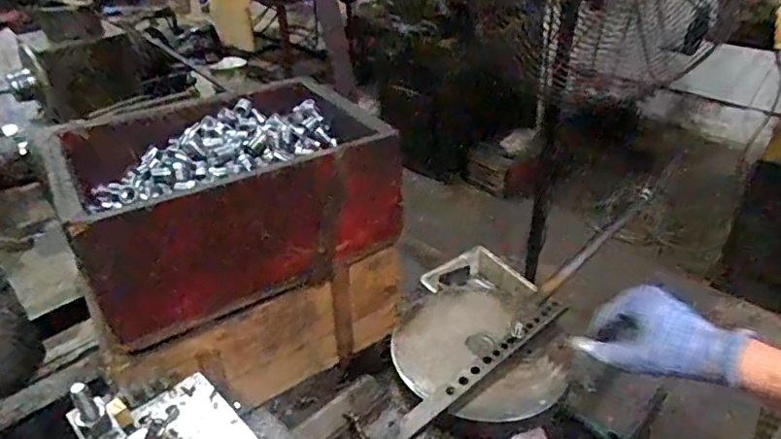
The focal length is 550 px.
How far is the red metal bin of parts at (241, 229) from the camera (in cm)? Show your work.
Opposite edges: (75, 258), (396, 129)
Real size ≈ 41.1 cm
Apparent size = sqrt((396 - 75)^2 + (258 - 129)^2) = 346 px
Depth = focal length * real size / apparent size = 550 * 41.1 / 346 = 65.3 cm
